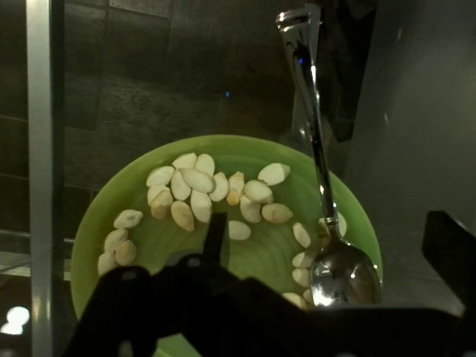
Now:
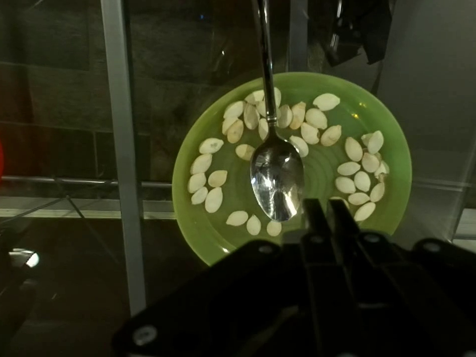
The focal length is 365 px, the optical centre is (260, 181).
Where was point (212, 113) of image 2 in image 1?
[129, 178]
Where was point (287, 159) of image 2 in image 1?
moved
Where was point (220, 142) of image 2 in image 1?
[139, 214]
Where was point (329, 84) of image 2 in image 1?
[278, 154]
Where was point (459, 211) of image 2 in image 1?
hidden
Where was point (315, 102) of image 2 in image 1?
[260, 174]
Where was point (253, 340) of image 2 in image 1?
on the gripper
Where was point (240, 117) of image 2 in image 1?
[168, 185]
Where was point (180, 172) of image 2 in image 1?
[83, 247]
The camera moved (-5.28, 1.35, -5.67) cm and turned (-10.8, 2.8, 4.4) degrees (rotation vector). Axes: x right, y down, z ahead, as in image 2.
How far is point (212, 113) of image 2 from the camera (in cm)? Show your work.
Match in image 1: (129, 178)
Lens distortion: small
Without the rotation = (129, 178) rotated by (10.8, -2.8, -4.4) degrees = (103, 119)
Parallax in x = 103 − 212 = -109 px
Pixels from centre = 103 − 260 = -157 px
Depth = (focal length × move right − pixels from centre × move ahead) ÷ parallax = (365 × (-5.28) − (-157) × (-5.67)) ÷ (-109) = (-1927.2 − 890.19) ÷ (-109) = -2817.39 ÷ (-109) = 25.8 cm
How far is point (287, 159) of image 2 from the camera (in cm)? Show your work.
Match in image 1: it moved, so can't triangulate
Depth by eye ≈ 25.8 cm
